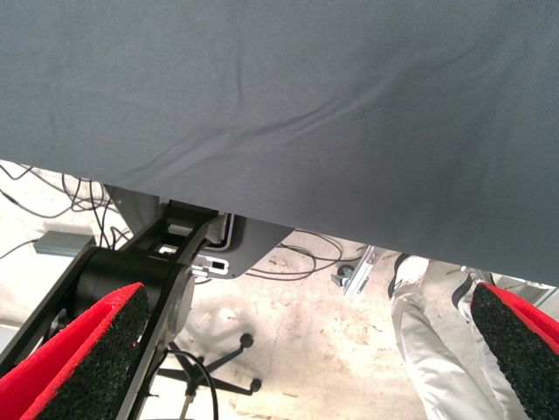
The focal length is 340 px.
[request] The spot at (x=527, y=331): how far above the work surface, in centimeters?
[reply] Its height is 14.2cm.
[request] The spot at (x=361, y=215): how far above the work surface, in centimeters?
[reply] It's 0.0cm up.
